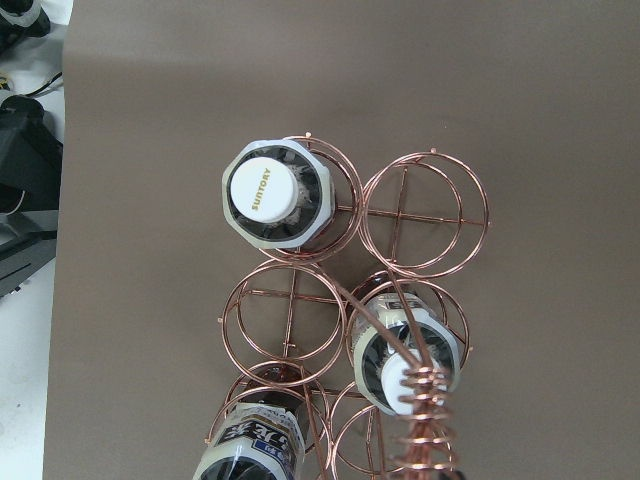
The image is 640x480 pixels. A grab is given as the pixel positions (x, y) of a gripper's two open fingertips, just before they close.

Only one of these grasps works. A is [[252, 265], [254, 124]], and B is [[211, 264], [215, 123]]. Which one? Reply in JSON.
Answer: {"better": "A", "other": "slips"}

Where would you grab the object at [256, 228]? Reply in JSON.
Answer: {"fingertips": [[251, 262], [307, 130]]}

